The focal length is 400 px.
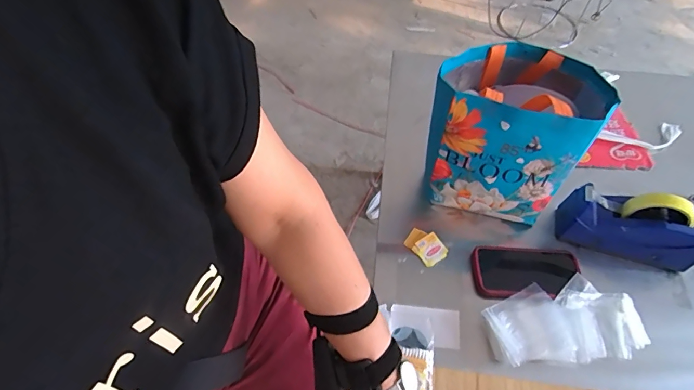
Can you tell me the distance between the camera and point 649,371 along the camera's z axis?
67.0cm

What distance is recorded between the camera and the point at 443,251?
693 millimetres

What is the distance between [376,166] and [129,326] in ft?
4.027

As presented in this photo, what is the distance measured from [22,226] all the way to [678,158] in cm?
111.9

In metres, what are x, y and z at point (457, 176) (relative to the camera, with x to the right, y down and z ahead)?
(0.184, -0.032, 0.676)

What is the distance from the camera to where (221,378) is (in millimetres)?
405

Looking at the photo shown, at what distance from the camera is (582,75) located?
614 millimetres

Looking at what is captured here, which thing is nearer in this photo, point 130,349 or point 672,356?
point 130,349

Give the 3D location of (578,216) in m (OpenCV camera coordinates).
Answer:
(0.380, 0.035, 0.668)

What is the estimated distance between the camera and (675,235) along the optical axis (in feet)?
2.074

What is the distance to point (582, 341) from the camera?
600mm

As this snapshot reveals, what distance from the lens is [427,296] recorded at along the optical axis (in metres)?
0.666

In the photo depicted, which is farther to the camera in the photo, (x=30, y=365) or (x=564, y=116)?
(x=564, y=116)

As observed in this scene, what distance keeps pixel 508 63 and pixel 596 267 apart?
38.1cm

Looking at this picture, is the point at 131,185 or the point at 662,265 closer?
the point at 131,185

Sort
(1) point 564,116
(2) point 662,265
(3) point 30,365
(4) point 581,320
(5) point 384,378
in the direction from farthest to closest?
(2) point 662,265, (4) point 581,320, (1) point 564,116, (5) point 384,378, (3) point 30,365

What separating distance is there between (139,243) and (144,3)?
0.406 ft

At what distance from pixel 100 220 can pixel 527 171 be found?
58.1 cm

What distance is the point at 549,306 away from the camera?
62.8 cm

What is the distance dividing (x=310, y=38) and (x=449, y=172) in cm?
146.3

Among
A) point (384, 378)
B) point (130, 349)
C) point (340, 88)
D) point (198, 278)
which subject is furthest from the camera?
point (340, 88)

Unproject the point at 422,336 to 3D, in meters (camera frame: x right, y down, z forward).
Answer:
(0.104, 0.194, 0.558)

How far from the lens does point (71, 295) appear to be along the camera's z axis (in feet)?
0.658
